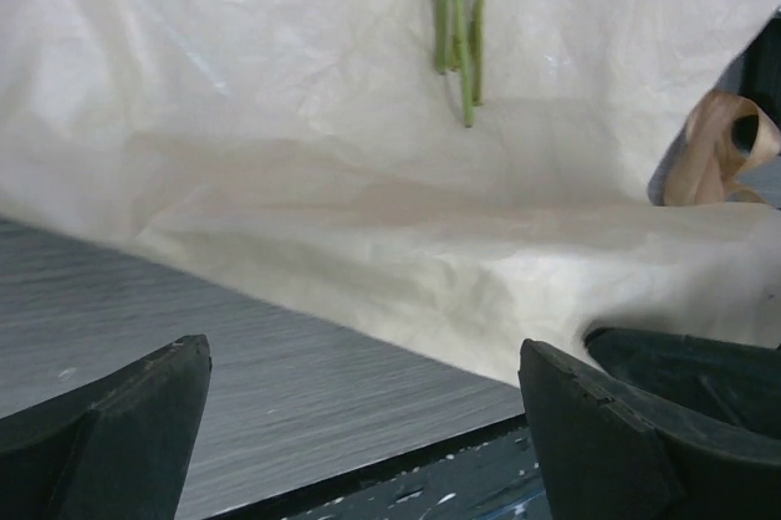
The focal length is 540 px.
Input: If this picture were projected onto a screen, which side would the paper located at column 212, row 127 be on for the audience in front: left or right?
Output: left
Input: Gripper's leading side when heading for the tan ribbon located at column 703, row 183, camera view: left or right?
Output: right
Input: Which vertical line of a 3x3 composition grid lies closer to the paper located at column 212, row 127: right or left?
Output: left
